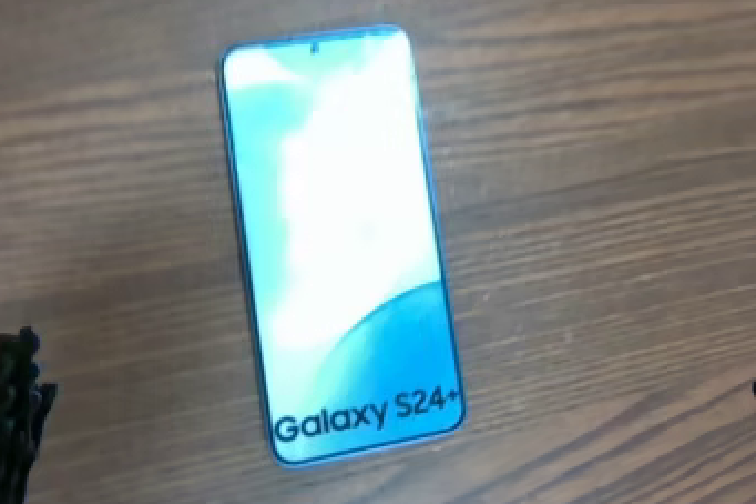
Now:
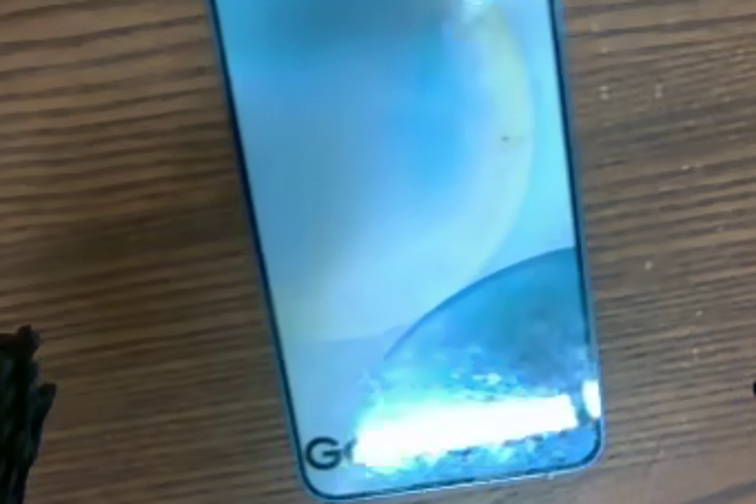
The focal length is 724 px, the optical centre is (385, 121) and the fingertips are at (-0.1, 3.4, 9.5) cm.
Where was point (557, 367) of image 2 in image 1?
[435, 365]
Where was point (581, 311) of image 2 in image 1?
[448, 325]
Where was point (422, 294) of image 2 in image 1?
[348, 313]
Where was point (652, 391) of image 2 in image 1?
[495, 383]
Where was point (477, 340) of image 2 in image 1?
[384, 346]
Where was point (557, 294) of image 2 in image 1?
[432, 312]
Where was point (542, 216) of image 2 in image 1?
[420, 261]
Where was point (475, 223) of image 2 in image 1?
[381, 267]
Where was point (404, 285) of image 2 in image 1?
[339, 309]
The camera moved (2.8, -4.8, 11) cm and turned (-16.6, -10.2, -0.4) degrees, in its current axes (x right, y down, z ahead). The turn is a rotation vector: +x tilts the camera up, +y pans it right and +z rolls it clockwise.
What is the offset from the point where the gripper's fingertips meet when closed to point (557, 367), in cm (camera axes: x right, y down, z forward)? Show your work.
Same point in image 1: (435, 365)
Lens distortion: small
Corrected for the turn = (435, 365) rotated by (16.6, 10.2, 0.4) degrees = (561, 150)
Shift in y = 150 - 367 = -217 px
Pixels from centre = 150 - 121 = 29 px
Depth = (focal length × move down - pixels from centre × move ahead) / shift = (724 × (-4.8) - 29 × 11) / (-217) = (-3475.2 - 319) / (-217) = -3794.2 / (-217) = 17.5 cm
Right of the camera = (x - centre x) × depth / focal length = (557 - 385) × 17.5 / 724 = 4.2 cm
Down from the camera = (y - centre y) × depth / focal length = (367 - 121) × 17.5 / 724 = 5.9 cm
Offset = (right, down, depth) - fingertips = (4.2, 5.9, 17.5) - (-0.1, 3.4, 9.5) = (4.3, 2.5, 8.0) cm
Between the fingers? no
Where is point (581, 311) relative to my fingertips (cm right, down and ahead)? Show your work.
Same point in image 1: (448, 325)
Lens distortion: small
Corrected for the turn = (448, 325) rotated by (16.6, 10.2, 0.4) degrees = (576, 113)
Shift in y = 113 - 311 = -198 px
Pixels from centre = 113 - 121 = -8 px
Depth = (focal length × move down - pixels from centre × move ahead) / shift = (724 × (-4.8) - (-8) × 11) / (-198) = (-3475.2 - (-88)) / (-198) = -3387.2 / (-198) = 17.1 cm
Right of the camera = (x - centre x) × depth / focal length = (581 - 385) × 17.1 / 724 = 4.6 cm
Down from the camera = (y - centre y) × depth / focal length = (311 - 121) × 17.1 / 724 = 4.5 cm
Offset = (right, down, depth) - fingertips = (4.6, 4.5, 17.1) - (-0.1, 3.4, 9.5) = (4.7, 1.1, 7.6) cm
Between the fingers? no
